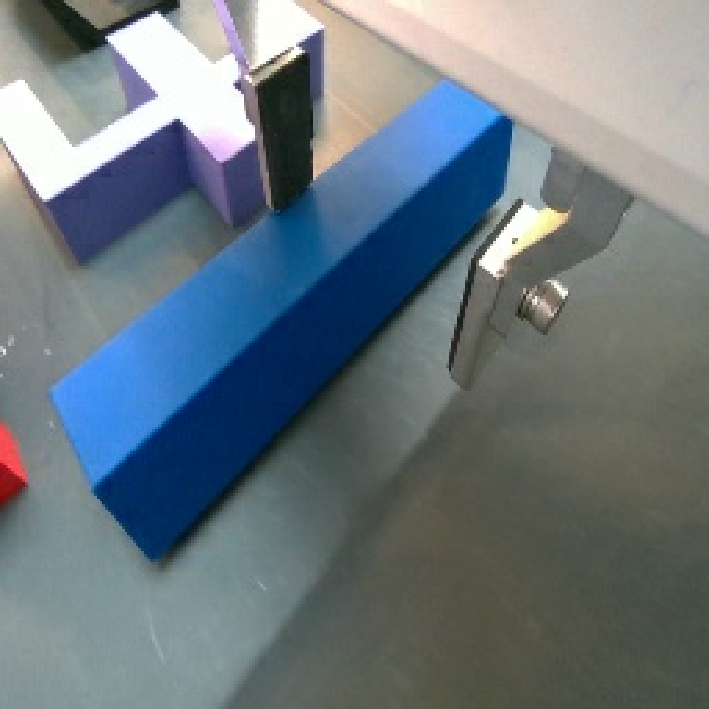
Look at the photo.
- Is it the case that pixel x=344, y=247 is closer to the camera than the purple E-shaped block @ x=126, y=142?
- yep
